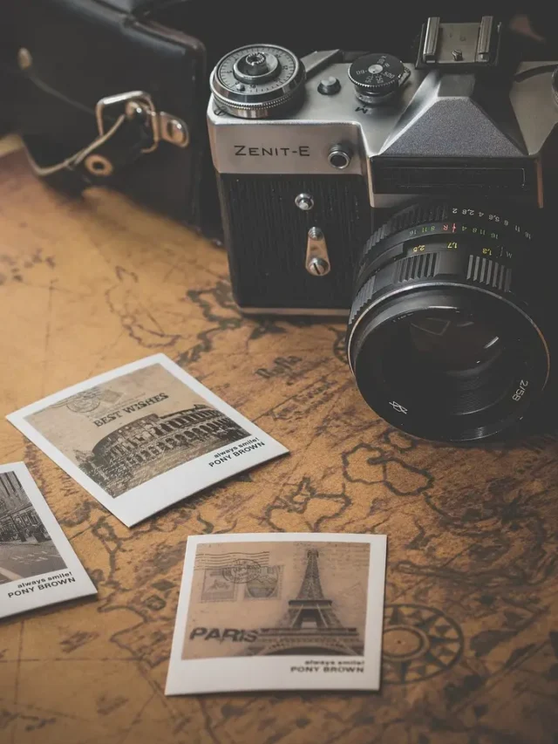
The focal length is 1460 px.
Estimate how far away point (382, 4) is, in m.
0.49
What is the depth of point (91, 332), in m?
0.48
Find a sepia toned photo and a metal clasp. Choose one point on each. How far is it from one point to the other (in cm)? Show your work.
Sepia toned photo: pixel (145, 435), depth ≈ 44.0 cm
Metal clasp: pixel (151, 115), depth ≈ 47.1 cm
Difference in the image plane ≈ 10.2 cm
Depth difference = 47.1 − 44.0 = 3.1 cm
Straight-line distance = √(difference in the image plane² + depth difference²) = √(10.2² + 3.1²) = 10.7 cm
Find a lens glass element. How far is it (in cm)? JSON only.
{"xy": [452, 343], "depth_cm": 45.2}
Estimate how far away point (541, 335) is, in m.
0.40
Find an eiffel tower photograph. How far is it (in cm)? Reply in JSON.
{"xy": [285, 605], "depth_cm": 39.4}
